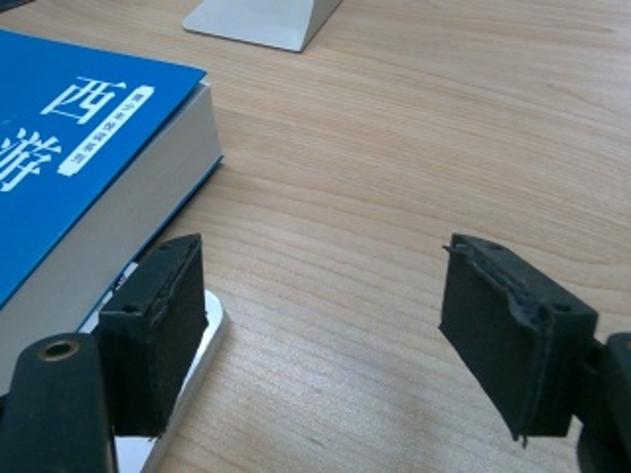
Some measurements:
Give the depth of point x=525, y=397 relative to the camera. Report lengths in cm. 7.3 cm
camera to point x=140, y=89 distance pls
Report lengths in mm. 151 mm
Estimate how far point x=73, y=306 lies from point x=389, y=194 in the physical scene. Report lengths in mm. 122 mm
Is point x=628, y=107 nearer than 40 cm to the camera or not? yes
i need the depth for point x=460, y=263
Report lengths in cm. 9.5 cm
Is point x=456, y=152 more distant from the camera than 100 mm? yes
